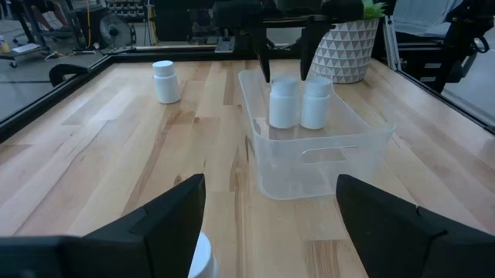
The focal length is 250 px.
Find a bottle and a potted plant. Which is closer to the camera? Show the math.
Bottle: at (317, 84), depth ≈ 35.4 cm
Potted plant: at (343, 55), depth ≈ 59.9 cm
Comparison: 35.4 < 59.9
Answer: bottle
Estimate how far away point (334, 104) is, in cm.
39.2
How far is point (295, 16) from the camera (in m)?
0.303
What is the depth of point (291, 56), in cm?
77.0
